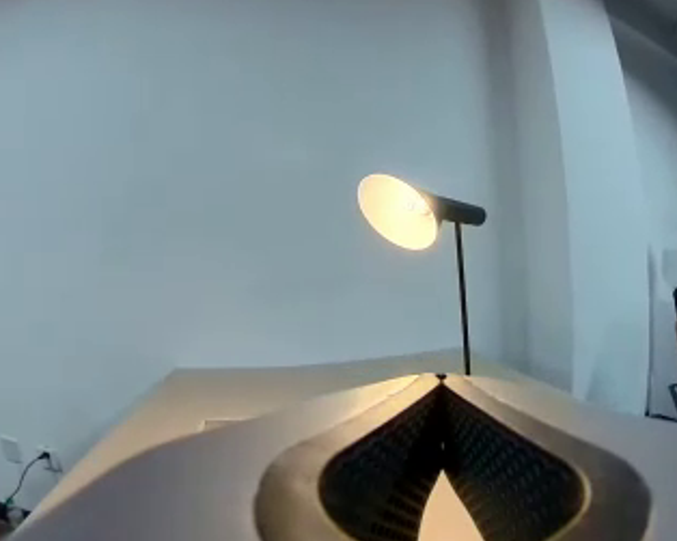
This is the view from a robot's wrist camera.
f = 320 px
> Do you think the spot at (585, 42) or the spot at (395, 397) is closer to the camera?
the spot at (395, 397)
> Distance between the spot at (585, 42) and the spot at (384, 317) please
approx. 1580 mm
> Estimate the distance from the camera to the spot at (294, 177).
approx. 1094 mm
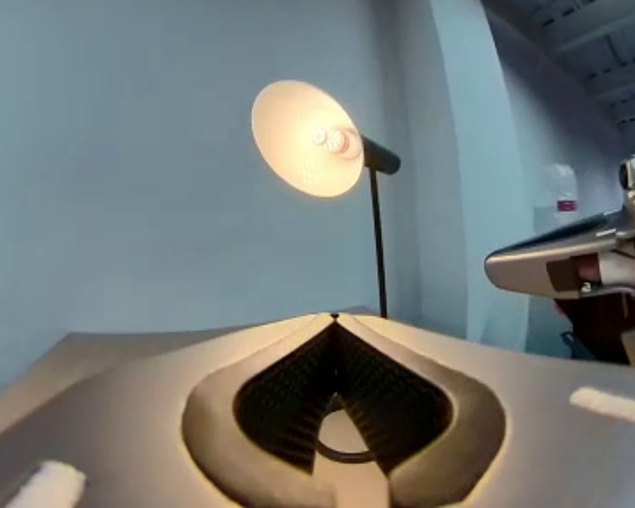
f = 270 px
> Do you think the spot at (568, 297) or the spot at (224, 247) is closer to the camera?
the spot at (568, 297)
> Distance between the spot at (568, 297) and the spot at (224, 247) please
approx. 844 mm
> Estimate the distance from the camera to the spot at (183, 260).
approx. 800 mm
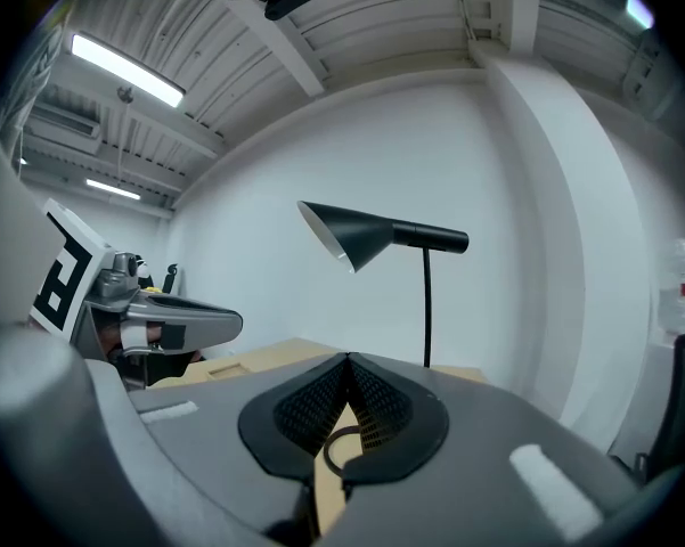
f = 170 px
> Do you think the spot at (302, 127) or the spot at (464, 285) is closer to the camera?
the spot at (464, 285)
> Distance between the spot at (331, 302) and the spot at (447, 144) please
approx. 1131 mm
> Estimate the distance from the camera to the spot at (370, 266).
approx. 868 mm
